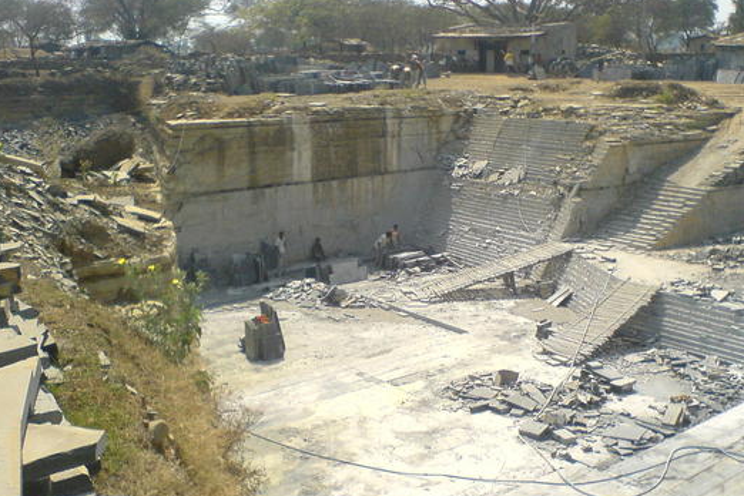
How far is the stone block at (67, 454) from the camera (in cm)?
353.5
